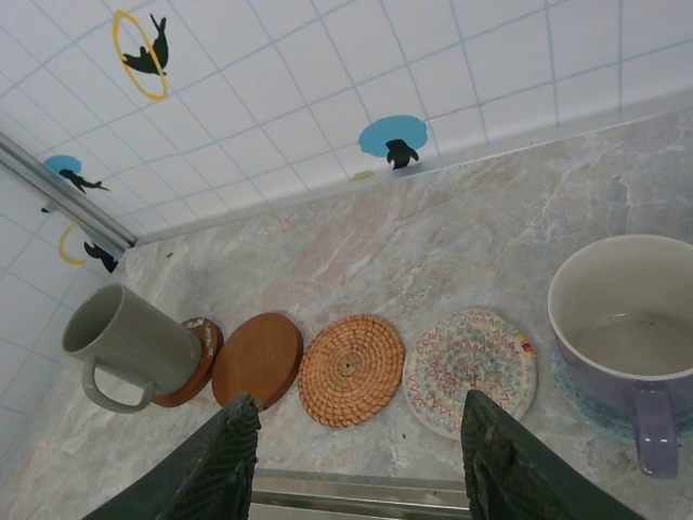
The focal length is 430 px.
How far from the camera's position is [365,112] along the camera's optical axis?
510mm

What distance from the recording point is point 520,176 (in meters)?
0.434

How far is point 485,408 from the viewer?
3.20 inches

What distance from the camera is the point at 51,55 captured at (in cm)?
51.9

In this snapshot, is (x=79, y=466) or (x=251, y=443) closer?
(x=251, y=443)

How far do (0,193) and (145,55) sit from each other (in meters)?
0.369

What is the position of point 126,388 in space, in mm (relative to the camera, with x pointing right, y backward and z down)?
(-282, -528, 160)

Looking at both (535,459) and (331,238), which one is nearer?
(535,459)

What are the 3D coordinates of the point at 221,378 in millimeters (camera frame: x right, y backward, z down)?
(-136, -445, 124)

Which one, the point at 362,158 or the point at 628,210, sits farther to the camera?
the point at 362,158

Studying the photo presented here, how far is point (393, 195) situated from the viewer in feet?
1.671

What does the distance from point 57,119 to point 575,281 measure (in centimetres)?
69.3

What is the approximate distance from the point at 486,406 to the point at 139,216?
80.1 centimetres

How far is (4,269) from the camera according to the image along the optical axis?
0.643 meters

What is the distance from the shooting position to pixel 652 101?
43.3 centimetres

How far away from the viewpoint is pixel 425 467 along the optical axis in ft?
1.015

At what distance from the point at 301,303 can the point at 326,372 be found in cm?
10.0
